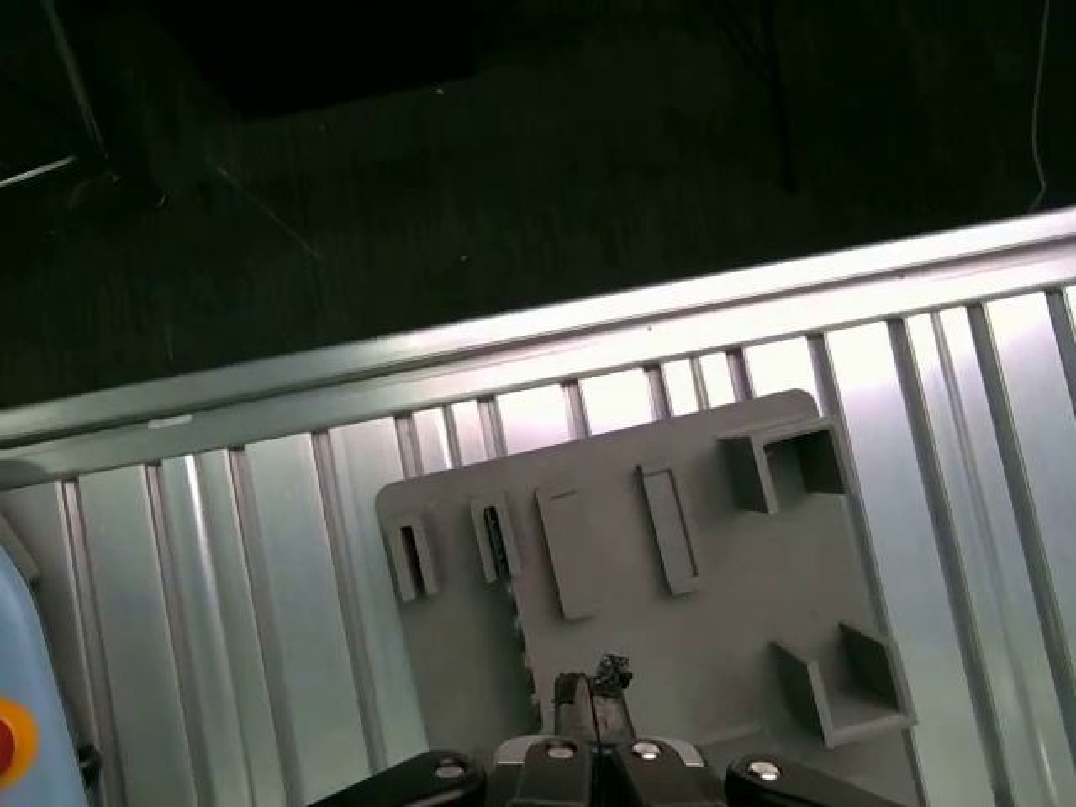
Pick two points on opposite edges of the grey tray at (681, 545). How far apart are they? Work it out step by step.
True size ≈ 20.8 cm
Edge pixels: (421, 696), (868, 593)
Size in the image = √((868 - 421)² + (696 - 593)²) = 459 px
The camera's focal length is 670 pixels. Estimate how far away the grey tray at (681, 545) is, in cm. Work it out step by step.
Distance from the camera = focal length · true size / size in the image = 670 · 20.8 / 459 = 30.4 cm
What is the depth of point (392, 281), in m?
1.096
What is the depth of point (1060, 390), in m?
0.314
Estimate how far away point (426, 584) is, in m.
0.278
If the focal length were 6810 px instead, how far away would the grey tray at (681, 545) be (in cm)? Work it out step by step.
Distance from the camera = focal length · true size / size in the image = 6810 · 20.8 / 459 = 308.6 cm
